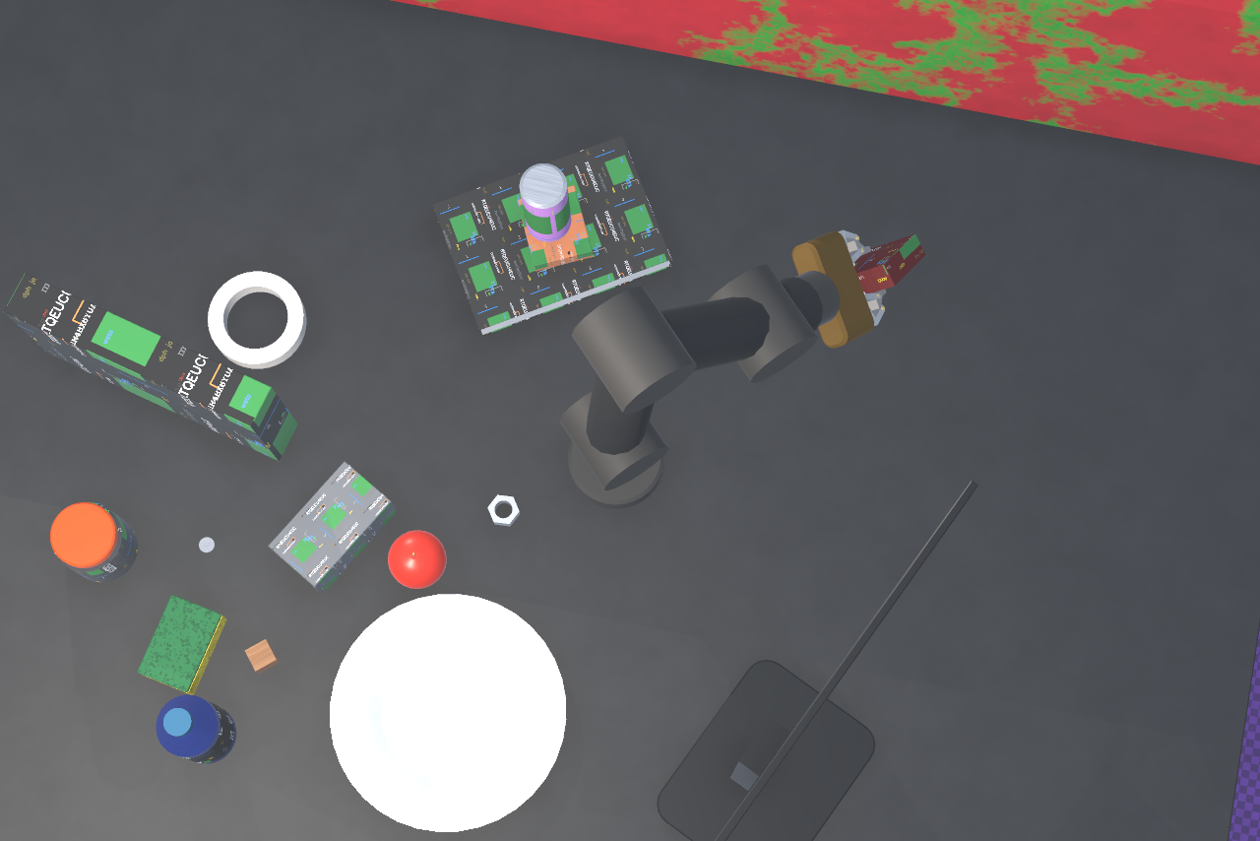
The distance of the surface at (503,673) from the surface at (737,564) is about 0.30 meters.
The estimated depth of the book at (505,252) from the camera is 2.64 meters.
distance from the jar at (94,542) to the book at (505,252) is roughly 0.58 meters
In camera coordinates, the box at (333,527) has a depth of 2.54 meters.
